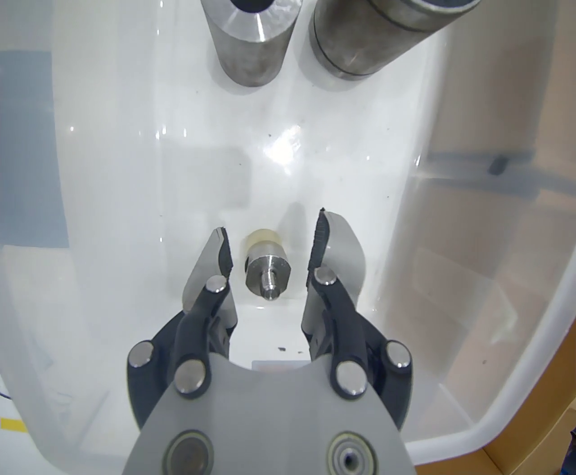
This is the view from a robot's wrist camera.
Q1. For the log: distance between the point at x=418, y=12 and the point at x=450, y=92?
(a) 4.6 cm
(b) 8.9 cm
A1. b

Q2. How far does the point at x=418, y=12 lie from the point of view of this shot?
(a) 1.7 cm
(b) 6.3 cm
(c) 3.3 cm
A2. b

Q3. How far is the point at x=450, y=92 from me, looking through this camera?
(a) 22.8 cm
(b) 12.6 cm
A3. b

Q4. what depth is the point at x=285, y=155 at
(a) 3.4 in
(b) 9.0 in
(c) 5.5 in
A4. c

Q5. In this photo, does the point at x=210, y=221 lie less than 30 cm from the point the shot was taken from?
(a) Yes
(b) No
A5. a

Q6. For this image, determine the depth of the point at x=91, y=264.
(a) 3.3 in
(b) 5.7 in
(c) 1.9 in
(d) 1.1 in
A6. b

